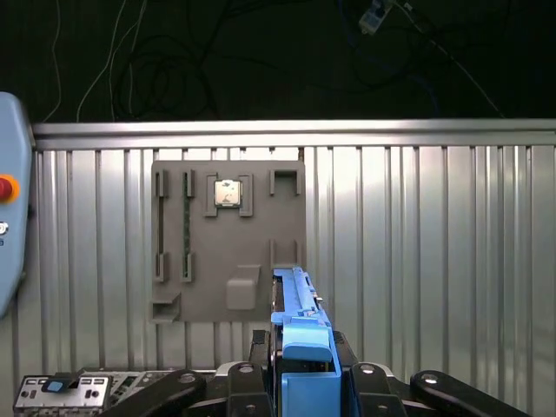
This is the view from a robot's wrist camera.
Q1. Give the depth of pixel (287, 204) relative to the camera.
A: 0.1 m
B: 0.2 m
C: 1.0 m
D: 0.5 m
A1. D

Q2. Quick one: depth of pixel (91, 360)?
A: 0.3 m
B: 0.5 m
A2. B

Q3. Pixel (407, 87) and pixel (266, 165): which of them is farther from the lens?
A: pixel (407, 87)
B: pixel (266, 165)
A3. A

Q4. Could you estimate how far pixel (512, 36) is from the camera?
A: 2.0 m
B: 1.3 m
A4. B

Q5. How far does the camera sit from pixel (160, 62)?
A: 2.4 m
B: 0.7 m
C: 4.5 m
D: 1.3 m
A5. D

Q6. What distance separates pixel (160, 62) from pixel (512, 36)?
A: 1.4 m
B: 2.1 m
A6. A

